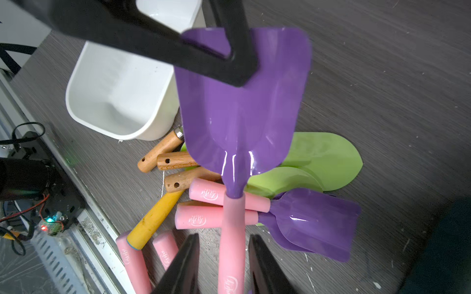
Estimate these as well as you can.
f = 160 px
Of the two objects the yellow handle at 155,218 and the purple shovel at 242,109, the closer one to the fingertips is the purple shovel.
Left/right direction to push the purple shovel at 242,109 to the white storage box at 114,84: left.
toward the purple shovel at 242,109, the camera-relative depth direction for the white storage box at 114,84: closer
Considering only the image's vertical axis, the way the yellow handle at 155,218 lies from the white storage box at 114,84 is down.
